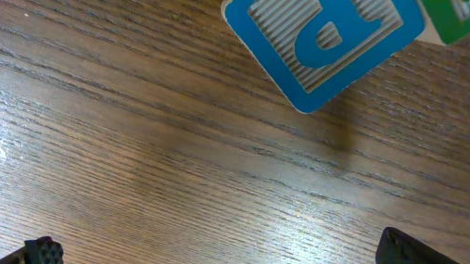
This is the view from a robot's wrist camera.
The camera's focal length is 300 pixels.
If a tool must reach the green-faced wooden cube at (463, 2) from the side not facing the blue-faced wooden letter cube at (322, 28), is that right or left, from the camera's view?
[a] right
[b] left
a

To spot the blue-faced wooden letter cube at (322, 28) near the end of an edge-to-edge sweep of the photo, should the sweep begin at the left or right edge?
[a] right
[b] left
b

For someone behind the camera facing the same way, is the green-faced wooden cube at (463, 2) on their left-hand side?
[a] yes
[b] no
b

